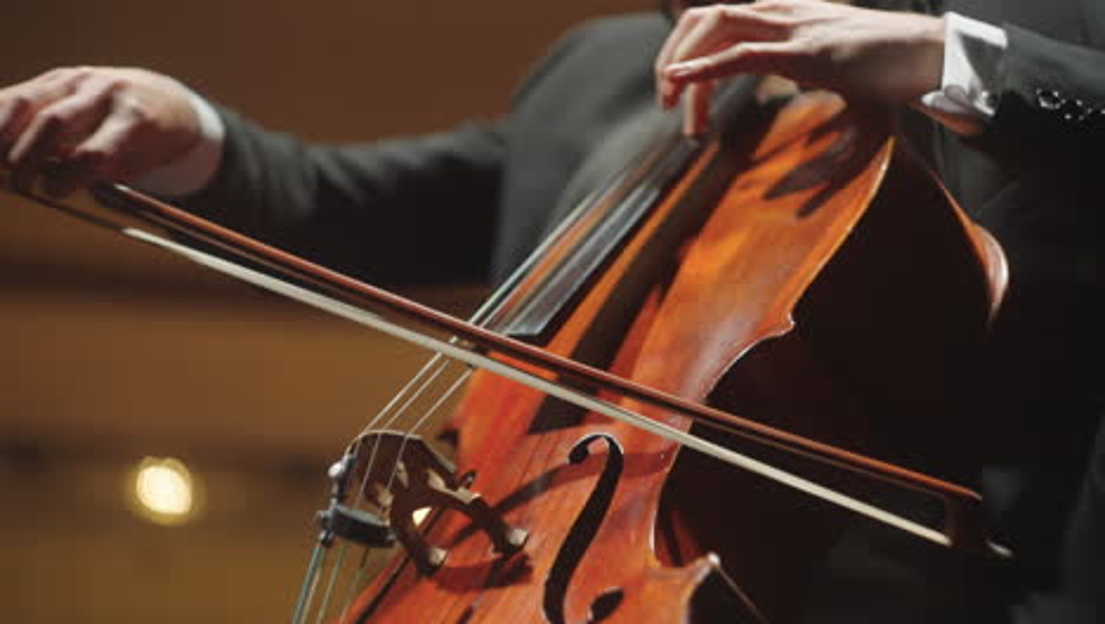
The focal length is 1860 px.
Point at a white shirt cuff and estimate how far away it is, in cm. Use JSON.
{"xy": [969, 74], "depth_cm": 123.9}
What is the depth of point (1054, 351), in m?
1.26
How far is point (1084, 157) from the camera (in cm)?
124.4
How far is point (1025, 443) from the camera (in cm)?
126.2
